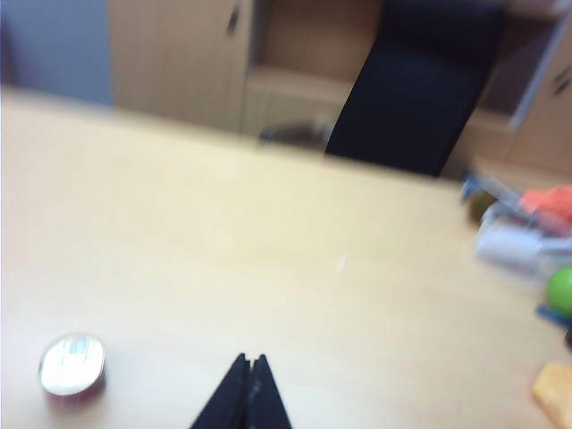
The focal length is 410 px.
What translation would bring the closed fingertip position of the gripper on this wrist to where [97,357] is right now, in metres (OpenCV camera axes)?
(-0.186, 0.109, 0.316)

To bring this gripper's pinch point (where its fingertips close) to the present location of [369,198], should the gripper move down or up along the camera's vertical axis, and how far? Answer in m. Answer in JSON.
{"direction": "up", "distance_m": 0.069}

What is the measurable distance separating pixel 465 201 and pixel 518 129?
1133mm

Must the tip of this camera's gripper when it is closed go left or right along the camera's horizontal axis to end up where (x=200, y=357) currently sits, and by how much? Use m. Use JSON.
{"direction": "left", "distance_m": 0.093}

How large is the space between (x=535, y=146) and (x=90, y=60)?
2028 mm

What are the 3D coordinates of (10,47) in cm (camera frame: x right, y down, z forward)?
(-120.6, -71.1, 174.0)

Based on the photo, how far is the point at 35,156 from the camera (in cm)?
84.1

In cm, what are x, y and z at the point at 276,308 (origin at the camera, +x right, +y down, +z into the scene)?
(-2.0, 12.9, 54.9)

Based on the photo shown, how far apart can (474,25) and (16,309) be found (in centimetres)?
133.3

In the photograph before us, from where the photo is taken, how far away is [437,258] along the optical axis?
28.75 inches

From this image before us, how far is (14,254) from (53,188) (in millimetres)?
211

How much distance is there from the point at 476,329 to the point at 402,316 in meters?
0.11

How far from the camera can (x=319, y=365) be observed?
1.559ft

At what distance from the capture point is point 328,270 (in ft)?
2.12

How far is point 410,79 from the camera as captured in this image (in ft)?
4.24

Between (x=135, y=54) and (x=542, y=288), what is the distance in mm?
1620

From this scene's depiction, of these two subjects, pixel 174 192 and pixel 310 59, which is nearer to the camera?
pixel 174 192

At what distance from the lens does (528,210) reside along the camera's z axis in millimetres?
813

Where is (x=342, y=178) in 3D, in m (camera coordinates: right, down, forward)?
(0.126, -0.085, 0.989)

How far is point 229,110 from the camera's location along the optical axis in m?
1.72

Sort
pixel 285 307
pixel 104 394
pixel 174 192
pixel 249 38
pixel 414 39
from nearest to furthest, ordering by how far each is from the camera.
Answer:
pixel 104 394 → pixel 285 307 → pixel 174 192 → pixel 414 39 → pixel 249 38

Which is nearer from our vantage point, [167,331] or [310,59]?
[167,331]

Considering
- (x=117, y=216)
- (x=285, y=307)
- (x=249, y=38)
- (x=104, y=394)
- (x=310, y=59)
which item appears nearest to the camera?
(x=104, y=394)

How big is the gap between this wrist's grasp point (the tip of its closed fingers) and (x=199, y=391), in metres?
0.37

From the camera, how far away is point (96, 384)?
0.41 metres

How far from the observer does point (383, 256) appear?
70.6 cm

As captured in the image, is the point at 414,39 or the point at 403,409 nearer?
the point at 403,409
